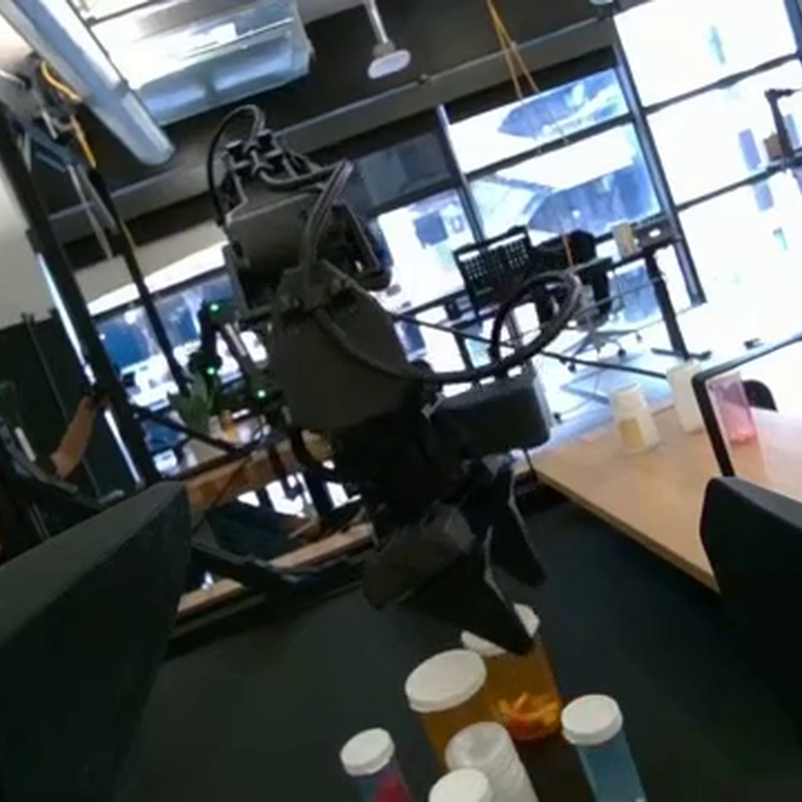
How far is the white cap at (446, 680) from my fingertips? About 30.6 centimeters straight-line.
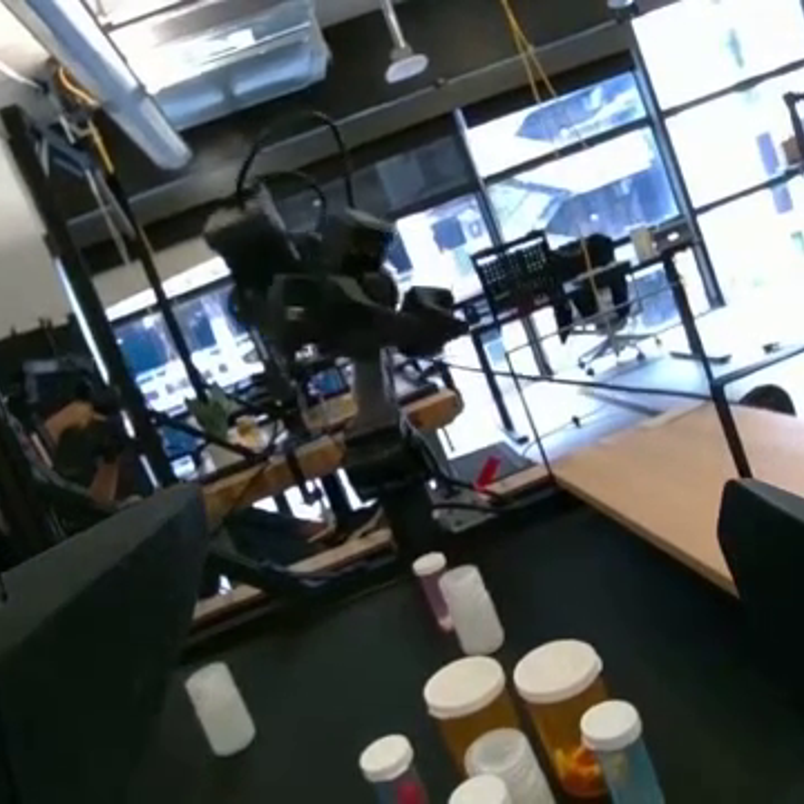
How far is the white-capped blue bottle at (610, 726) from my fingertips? About 25.3 centimeters straight-line.
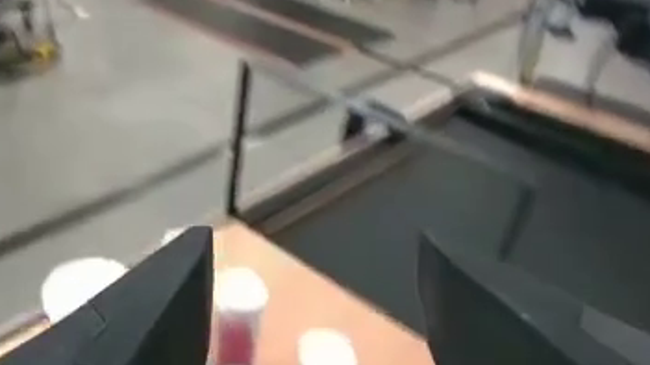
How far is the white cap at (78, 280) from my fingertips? About 22.9 centimeters straight-line.
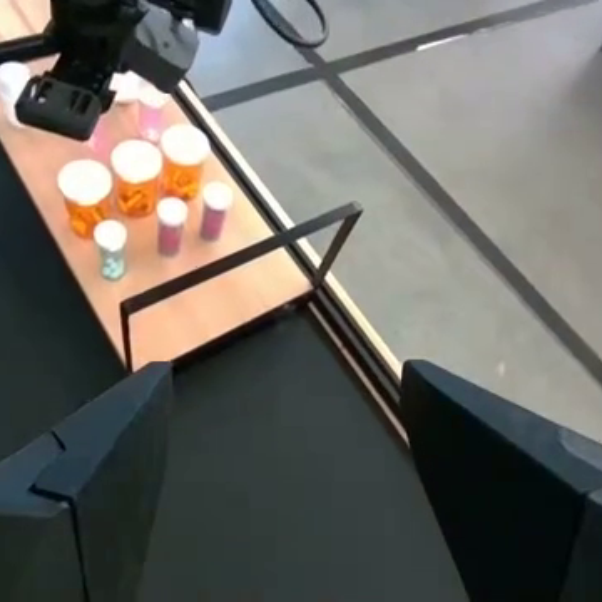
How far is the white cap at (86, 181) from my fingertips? About 41.5 centimeters straight-line.
